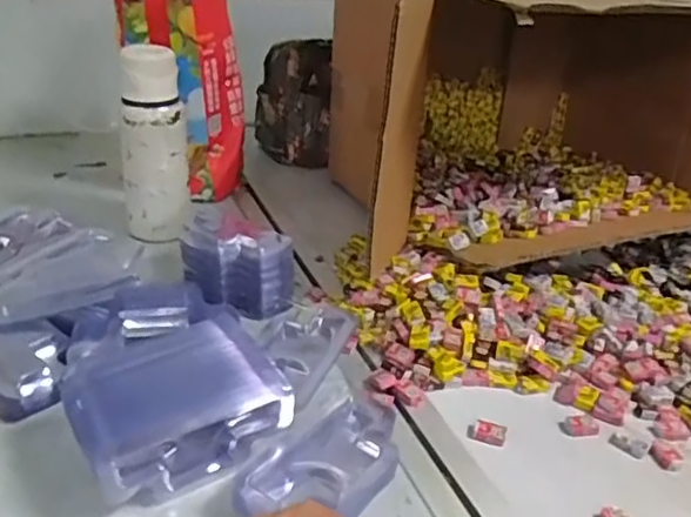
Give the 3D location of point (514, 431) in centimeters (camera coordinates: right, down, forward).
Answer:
(14.1, 14.5, 55.3)

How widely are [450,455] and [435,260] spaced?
0.861ft

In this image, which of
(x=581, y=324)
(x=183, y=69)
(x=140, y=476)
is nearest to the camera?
(x=140, y=476)

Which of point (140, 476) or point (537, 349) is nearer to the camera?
point (140, 476)

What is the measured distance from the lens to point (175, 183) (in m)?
0.789

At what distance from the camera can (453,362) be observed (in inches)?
23.76

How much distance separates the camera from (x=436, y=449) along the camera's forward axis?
531mm

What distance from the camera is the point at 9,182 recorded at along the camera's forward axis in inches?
38.66

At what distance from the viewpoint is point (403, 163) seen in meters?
0.767

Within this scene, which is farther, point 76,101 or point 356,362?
point 76,101

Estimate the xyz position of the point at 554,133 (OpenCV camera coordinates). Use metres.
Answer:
(0.387, -0.232, 1.227)

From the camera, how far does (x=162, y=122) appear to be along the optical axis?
0.757 metres

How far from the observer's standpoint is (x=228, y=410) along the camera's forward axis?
472mm

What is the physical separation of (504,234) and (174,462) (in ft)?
1.575

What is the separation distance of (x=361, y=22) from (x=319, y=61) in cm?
16.9

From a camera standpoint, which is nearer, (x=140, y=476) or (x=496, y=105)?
(x=140, y=476)

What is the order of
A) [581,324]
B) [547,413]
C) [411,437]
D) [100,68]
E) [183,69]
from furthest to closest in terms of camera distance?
[100,68], [183,69], [581,324], [547,413], [411,437]

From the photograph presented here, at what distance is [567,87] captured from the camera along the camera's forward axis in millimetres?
1080

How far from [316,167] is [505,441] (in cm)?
63.5

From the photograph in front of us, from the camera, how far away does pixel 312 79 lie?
40.67 inches

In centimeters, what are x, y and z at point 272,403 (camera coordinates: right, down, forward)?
(-5.4, 10.7, 48.9)

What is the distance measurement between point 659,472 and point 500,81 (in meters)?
0.731

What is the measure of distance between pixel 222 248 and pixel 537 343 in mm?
324
